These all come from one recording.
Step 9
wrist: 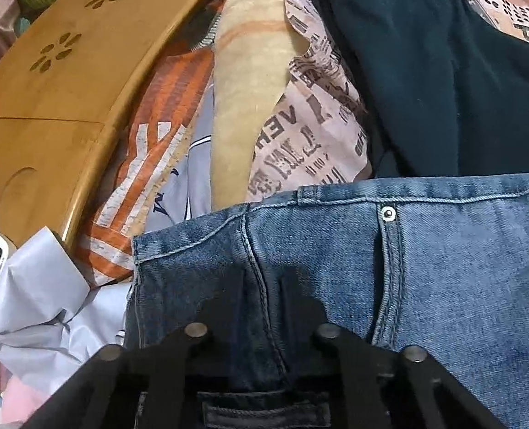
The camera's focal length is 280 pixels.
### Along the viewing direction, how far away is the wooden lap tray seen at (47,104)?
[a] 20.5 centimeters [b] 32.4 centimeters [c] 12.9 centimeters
a

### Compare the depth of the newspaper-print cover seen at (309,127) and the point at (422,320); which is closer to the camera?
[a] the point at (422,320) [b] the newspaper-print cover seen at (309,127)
a

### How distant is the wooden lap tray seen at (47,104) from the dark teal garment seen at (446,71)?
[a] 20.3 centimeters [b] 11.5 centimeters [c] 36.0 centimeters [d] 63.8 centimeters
c

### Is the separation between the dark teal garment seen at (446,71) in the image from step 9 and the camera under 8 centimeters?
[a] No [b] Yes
a

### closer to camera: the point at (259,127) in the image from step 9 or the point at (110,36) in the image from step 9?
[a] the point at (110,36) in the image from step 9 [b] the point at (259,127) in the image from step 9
b

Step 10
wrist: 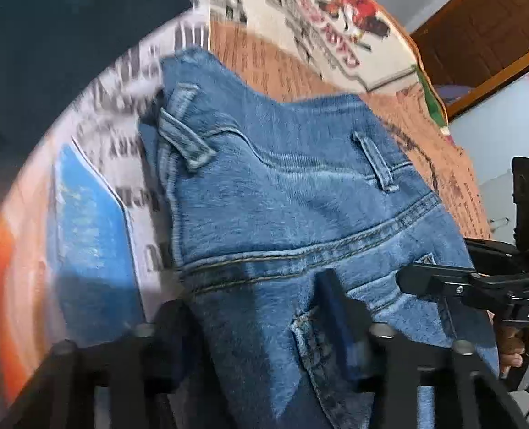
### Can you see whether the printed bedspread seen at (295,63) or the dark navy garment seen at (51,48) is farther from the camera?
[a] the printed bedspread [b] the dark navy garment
a

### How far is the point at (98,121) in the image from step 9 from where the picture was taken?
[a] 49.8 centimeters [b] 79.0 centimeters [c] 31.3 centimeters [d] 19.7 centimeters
d

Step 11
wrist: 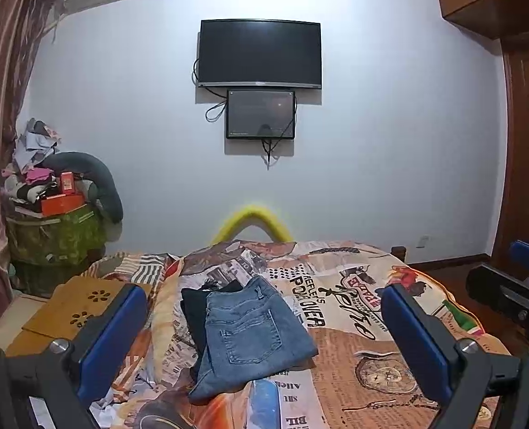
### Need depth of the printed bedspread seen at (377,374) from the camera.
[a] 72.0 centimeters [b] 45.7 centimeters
b

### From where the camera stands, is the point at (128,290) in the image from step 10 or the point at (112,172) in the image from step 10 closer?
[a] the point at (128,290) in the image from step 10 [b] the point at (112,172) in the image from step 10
a

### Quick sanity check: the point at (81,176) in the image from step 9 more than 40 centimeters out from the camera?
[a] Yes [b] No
b

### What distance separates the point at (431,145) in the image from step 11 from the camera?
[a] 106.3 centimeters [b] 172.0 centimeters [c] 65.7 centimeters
b

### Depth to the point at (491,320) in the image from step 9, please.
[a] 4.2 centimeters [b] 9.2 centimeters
b

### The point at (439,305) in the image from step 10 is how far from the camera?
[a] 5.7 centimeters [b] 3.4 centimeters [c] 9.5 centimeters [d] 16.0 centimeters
d

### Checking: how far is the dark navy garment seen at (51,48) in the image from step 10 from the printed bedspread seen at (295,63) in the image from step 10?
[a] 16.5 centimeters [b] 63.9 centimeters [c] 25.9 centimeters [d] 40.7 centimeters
c

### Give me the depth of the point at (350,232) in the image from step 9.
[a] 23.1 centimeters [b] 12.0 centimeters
b

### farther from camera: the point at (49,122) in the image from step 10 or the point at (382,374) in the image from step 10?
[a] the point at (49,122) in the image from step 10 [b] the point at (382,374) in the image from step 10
a

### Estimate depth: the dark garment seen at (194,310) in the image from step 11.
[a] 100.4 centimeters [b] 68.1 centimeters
b

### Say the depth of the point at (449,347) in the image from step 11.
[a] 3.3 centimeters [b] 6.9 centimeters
b

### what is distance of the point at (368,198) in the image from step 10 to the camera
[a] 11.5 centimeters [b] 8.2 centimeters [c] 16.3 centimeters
c

